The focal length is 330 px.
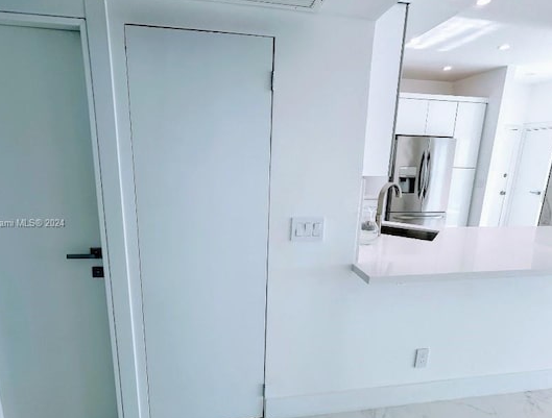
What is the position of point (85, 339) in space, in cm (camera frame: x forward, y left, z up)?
(154, 94, -64)

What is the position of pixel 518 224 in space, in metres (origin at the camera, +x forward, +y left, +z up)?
(5.13, -3.70, -0.25)

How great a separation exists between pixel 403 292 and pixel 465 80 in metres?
4.32

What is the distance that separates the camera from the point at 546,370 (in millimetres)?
2103

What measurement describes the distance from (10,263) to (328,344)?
62.9 inches

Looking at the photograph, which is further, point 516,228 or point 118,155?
point 516,228

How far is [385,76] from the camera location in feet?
5.47

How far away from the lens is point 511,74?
4.13 meters

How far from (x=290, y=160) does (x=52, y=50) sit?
1.08 m

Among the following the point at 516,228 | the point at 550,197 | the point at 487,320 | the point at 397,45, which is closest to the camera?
the point at 397,45

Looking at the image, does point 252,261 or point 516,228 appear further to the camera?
point 516,228

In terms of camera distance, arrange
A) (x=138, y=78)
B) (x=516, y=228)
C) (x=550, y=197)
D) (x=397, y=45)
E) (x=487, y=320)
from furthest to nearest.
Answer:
(x=550, y=197) → (x=516, y=228) → (x=487, y=320) → (x=397, y=45) → (x=138, y=78)

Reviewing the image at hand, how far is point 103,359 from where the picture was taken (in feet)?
5.15

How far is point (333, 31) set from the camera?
146 centimetres

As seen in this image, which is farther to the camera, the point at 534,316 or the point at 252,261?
the point at 534,316

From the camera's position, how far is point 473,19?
8.70ft

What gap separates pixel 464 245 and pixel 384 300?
66 centimetres

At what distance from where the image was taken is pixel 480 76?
455 cm

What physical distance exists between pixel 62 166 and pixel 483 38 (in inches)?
140

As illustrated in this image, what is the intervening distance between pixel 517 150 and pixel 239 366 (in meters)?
5.29

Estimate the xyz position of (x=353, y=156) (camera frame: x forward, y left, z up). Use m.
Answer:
(1.58, -0.36, 0.25)

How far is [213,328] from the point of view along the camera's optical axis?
1.60 m

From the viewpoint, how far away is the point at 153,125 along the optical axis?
1384 mm
